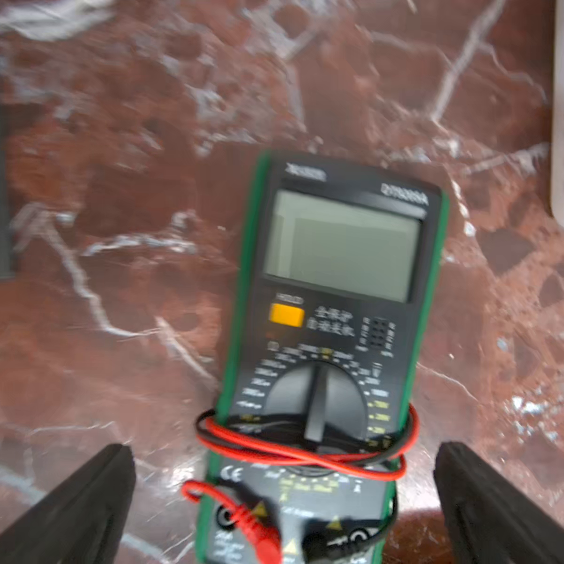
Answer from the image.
Give me the in-plane correction for aiming the gripper at the green multimeter seen at column 332, row 312. I need it in cm. A rough figure will do. Reply in plain English.
The sideways and vertical offset from the gripper's axis to the green multimeter seen at column 332, row 312 is 2 cm right and 2 cm up.

